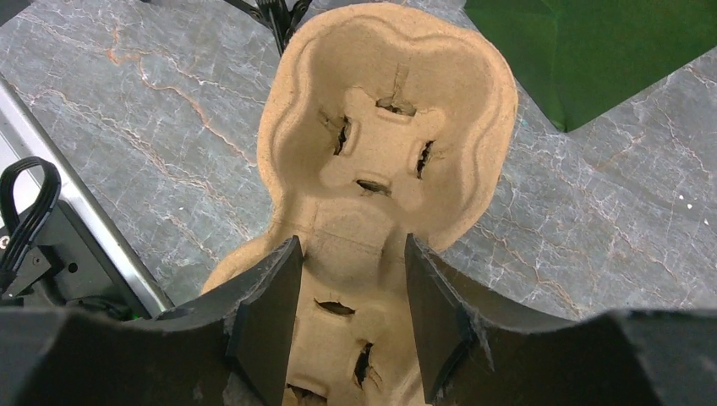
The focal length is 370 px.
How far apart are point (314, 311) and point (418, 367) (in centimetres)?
6.2

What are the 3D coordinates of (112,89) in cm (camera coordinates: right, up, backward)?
(-16.7, 7.9, -24.8)

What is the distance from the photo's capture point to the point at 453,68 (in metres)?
0.167

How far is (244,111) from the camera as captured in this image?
9.62 inches

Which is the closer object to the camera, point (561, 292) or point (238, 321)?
point (238, 321)

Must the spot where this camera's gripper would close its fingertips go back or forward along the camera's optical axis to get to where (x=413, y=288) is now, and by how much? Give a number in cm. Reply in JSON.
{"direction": "back", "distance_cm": 2.2}

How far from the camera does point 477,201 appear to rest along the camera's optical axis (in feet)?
0.493

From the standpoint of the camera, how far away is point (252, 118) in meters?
0.244

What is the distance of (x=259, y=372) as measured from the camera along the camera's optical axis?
0.086 m

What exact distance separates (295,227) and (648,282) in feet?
0.731

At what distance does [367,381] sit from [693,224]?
0.745 feet

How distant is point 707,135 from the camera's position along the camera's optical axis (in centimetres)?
23.6

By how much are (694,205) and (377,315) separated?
0.220 meters

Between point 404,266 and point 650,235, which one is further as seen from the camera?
point 650,235

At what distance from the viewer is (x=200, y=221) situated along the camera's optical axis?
0.775ft

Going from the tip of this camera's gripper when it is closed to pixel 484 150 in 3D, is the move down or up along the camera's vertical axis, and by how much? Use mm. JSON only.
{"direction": "up", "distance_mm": 39}

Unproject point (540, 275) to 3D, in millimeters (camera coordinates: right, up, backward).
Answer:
(115, -44, -228)

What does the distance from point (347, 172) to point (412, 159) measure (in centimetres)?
3.5

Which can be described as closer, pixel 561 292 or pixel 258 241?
pixel 258 241

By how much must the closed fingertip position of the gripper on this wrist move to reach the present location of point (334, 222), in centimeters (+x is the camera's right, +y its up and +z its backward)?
(-0.8, 0.9, -0.2)

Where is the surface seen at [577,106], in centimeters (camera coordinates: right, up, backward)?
(12.8, 5.7, -21.0)

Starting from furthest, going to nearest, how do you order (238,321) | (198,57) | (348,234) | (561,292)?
(198,57) → (561,292) → (348,234) → (238,321)

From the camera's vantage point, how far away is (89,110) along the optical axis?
24.7 cm

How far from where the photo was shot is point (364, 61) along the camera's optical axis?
17.9cm

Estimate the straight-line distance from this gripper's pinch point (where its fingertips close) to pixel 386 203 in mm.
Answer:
36

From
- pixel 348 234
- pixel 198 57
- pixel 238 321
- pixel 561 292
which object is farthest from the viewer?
pixel 198 57

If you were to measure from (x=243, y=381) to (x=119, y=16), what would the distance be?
0.936 ft
